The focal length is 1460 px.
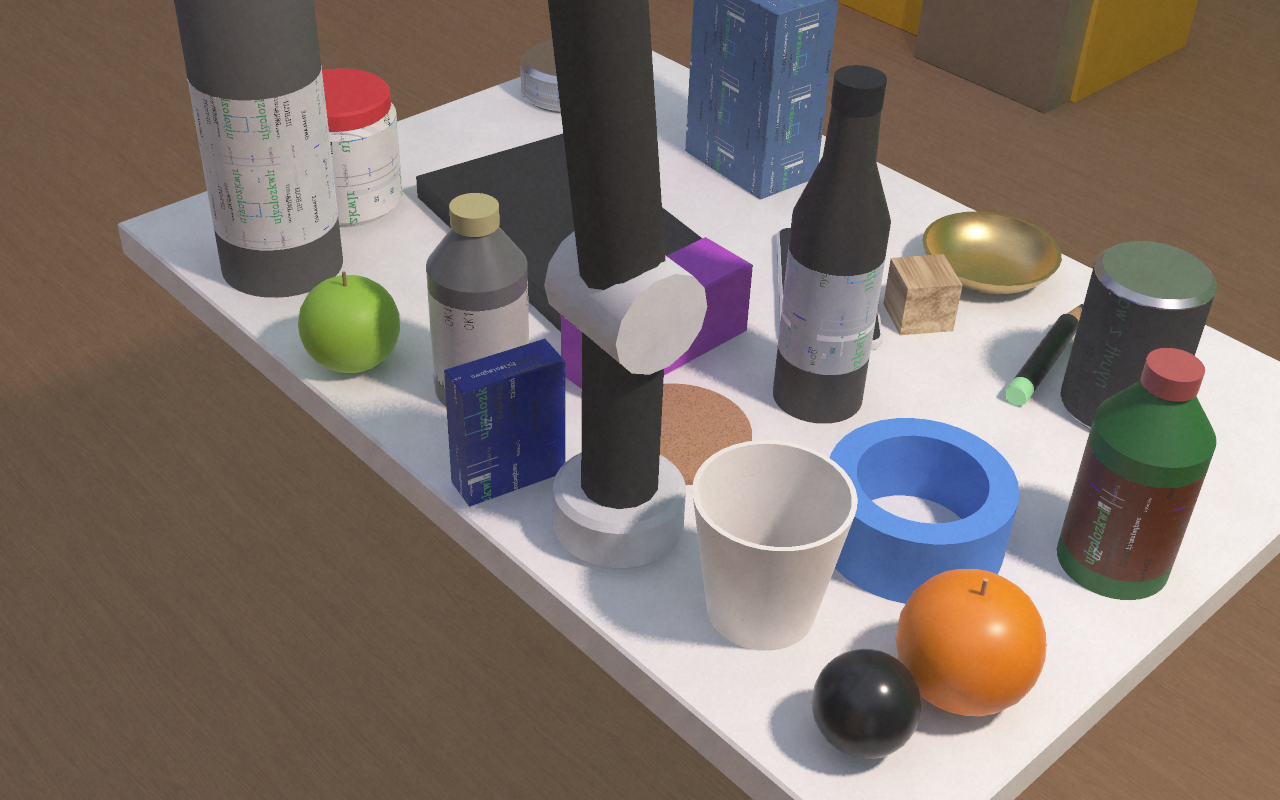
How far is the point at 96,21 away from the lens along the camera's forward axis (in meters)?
2.867

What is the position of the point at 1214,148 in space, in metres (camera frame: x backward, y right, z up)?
(-2.599, 1.020, 0.446)

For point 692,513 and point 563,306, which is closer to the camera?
point 563,306

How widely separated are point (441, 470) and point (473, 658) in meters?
0.753

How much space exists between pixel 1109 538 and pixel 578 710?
0.857 m

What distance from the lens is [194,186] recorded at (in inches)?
94.05

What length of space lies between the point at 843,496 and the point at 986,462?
0.396 ft

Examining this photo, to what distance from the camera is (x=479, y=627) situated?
1653 mm

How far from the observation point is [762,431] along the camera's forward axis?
0.946m

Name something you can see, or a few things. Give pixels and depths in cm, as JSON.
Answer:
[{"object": "ball", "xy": [866, 703], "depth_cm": 71.0}, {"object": "marker", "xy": [1043, 358], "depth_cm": 99.1}]

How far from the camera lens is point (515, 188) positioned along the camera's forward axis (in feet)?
3.729

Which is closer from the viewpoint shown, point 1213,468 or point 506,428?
point 506,428

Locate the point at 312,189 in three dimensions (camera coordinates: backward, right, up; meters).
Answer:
(-1.011, -0.226, 0.145)

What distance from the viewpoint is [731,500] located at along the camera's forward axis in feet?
2.659

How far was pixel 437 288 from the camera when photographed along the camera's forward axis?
0.898 meters

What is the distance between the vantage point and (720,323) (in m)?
1.003

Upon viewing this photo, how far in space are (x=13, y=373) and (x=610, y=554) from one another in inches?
56.37

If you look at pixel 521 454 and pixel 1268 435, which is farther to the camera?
pixel 1268 435
